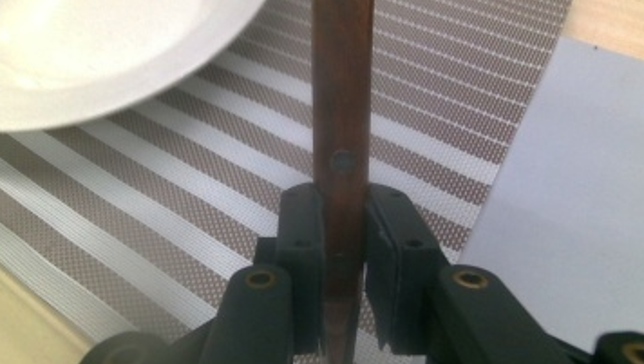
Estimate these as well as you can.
Let me know the depth of the surface at (355, 57). 3.2 in.
What's the length of the vector from the riveted handle at (342, 86) to the surface at (563, 172)? 5.1 in.
Based on this photo, what's the distance between the surface at (534, 24) and the surface at (37, 6)? 11.2 in.
How much distance lies between the surface at (355, 57) and the surface at (160, 33), point to point? 6.8 in.
In this image, which is closer: the surface at (306, 277) or the surface at (160, 33)? The surface at (306, 277).
